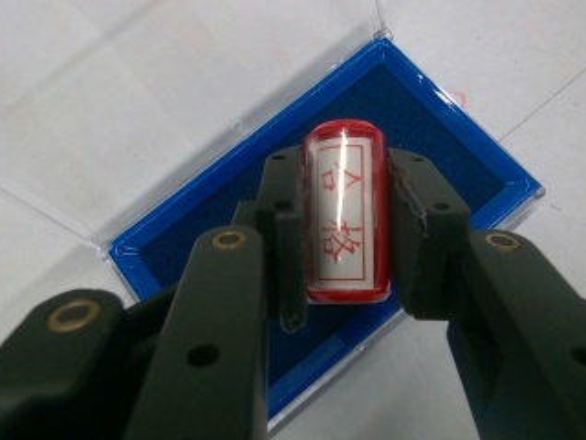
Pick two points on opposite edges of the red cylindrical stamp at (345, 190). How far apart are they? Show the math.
Real span ≈ 4.8 cm
Opposite edges: (344, 119), (348, 301)
Apparent span = sqrt((348 - 344)^2 + (301 - 119)^2) = 182 px
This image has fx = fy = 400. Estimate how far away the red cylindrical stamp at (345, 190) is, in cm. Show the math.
Depth = focal length * real span / apparent span = 400 * 4.8 / 182 = 10.5 cm
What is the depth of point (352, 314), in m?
0.132
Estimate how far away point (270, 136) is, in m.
0.148
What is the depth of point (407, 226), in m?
0.092
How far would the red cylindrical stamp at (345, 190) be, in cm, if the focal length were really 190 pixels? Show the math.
Depth = focal length * real span / apparent span = 190 * 4.8 / 182 = 5.0 cm
